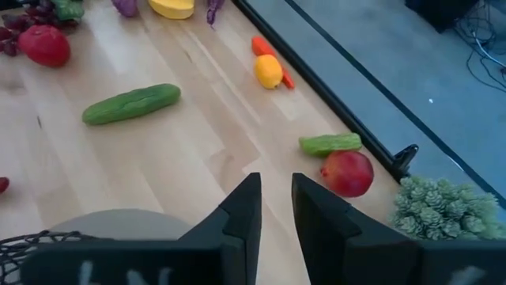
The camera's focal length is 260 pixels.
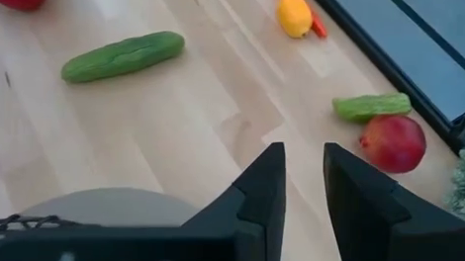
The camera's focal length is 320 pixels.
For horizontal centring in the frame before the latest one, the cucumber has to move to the right.
